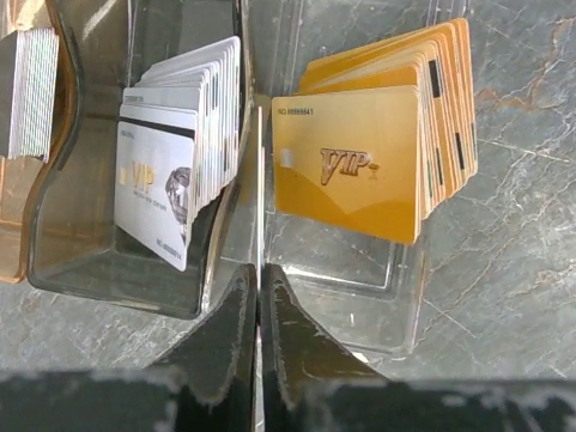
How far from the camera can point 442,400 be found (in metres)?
0.033

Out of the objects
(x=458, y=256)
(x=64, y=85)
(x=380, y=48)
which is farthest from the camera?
(x=458, y=256)

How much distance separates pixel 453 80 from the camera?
18.0 cm

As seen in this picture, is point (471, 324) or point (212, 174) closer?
point (212, 174)

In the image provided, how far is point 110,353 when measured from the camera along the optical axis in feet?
0.937

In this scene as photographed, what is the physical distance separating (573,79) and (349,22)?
101 millimetres

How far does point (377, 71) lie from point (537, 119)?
0.089 metres

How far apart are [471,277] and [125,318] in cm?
18.1

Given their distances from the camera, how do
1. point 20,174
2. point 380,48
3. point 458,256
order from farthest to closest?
point 20,174 > point 458,256 > point 380,48

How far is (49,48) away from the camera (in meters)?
0.209

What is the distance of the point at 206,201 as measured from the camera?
20.1 cm

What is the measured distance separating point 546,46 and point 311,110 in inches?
4.29

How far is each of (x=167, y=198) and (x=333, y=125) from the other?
75 millimetres

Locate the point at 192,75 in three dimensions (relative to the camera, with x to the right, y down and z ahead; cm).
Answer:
(-3.9, -5.6, 20.5)

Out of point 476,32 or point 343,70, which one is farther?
point 476,32

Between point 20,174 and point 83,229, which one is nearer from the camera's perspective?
point 83,229

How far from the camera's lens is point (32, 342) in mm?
296

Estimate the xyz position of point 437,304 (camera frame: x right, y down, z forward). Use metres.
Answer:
(0.070, 0.042, 0.247)

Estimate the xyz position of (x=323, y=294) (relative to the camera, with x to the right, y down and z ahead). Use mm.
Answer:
(17, 39, 258)

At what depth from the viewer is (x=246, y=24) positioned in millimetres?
193

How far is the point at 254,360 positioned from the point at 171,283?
0.135 m

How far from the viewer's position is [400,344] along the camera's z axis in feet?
0.828

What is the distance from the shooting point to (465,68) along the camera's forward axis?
0.183 metres
